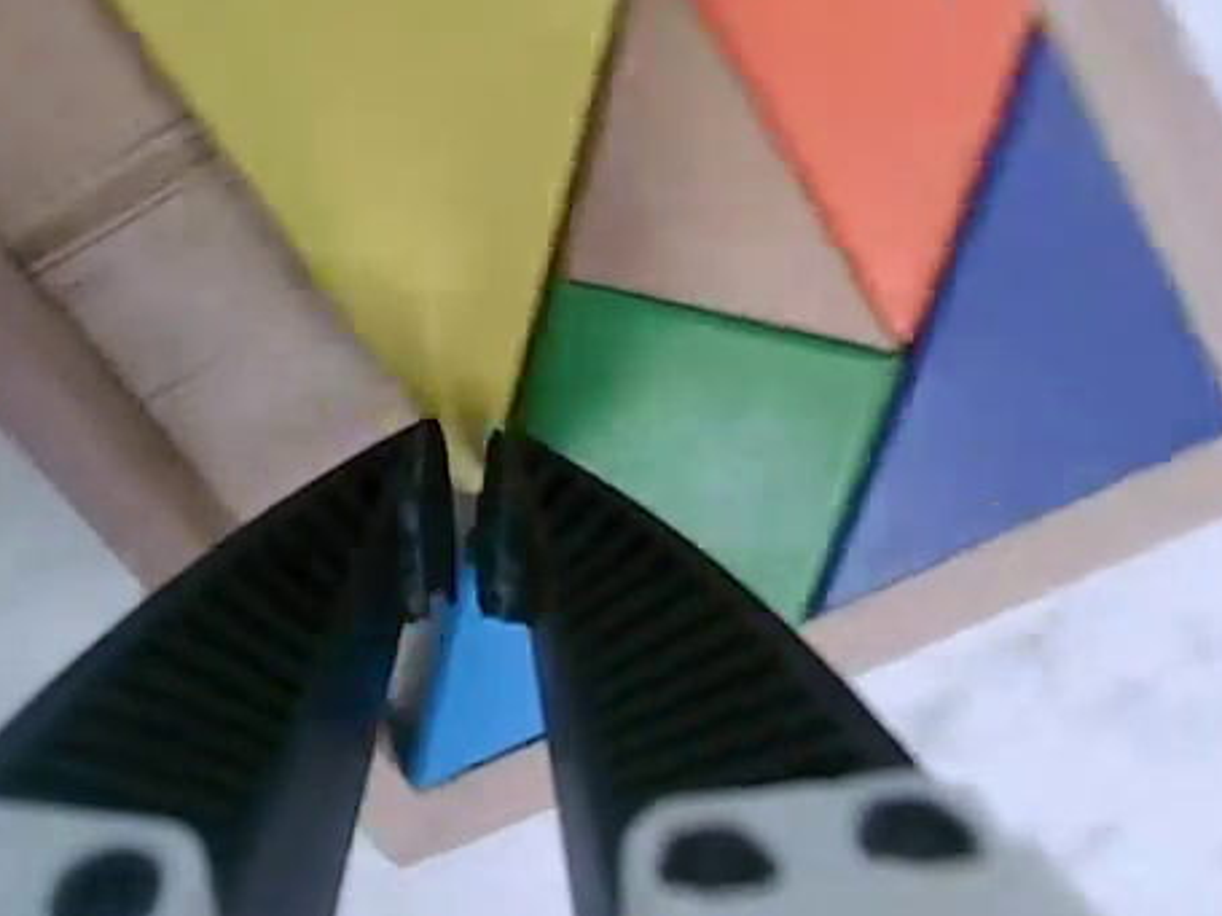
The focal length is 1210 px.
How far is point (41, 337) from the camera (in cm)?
14.0
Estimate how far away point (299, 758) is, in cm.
8.7
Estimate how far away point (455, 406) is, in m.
0.14
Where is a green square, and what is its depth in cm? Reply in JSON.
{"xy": [713, 428], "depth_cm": 14.3}
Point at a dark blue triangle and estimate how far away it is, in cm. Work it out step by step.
Pixel: (1048, 342)
Endpoints: (924, 321), (1218, 435)
Apparent size = sqrt((1218 - 924)^2 + (435 - 321)^2) = 315 px
Physical size: about 3.7 cm
Depth = focal length * physical size / apparent size = 1210 * 3.7 / 315 = 14.2 cm
